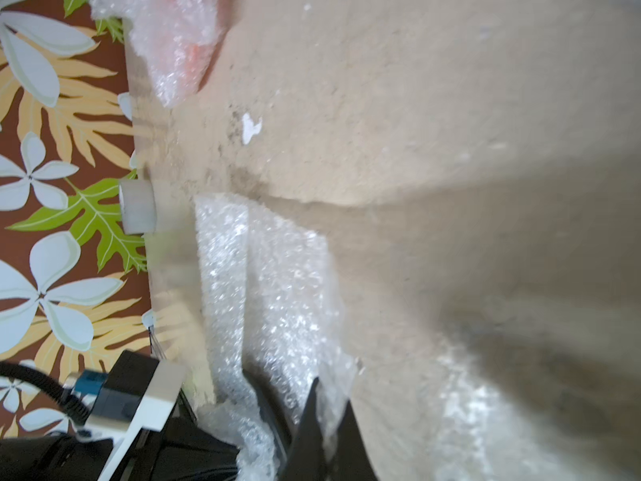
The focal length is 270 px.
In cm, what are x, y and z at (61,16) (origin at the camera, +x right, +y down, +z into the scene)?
(-53.3, -43.0, 55.8)

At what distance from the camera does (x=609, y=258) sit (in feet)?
0.224

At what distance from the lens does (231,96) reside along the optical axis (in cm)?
21.9

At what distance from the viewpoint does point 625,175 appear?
0.212ft

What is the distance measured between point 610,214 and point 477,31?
6.3 cm

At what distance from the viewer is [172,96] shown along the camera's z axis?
240mm

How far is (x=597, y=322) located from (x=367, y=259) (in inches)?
3.08

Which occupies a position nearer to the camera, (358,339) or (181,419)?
(358,339)

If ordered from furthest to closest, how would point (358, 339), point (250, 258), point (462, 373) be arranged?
point (250, 258), point (358, 339), point (462, 373)

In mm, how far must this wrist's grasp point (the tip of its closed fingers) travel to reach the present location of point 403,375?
44

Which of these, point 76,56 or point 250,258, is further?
point 76,56

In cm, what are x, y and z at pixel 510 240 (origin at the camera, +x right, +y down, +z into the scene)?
(6.0, 0.0, 8.4)

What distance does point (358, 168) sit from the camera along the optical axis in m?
0.127

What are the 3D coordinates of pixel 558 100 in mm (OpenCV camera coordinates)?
(65, -36, 72)

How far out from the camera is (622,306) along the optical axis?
0.067 m

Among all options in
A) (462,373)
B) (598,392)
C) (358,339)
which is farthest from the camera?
(358,339)

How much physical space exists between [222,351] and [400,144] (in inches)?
8.00

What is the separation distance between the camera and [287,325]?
0.587ft

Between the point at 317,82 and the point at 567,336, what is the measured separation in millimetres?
143

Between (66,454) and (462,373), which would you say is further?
(66,454)

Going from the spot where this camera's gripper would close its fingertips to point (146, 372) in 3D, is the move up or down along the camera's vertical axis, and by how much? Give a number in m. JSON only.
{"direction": "down", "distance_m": 0.036}

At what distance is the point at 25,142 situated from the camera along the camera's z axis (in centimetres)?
54.5

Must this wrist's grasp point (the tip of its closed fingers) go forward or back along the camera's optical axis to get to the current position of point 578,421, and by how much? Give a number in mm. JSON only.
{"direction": "back", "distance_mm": 19}

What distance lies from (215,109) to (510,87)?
0.238 metres

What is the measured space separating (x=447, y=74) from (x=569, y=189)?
5.2cm

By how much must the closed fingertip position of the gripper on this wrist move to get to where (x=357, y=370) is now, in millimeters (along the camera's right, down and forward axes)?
(18, 13, 46)

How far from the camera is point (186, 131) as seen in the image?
0.319 m
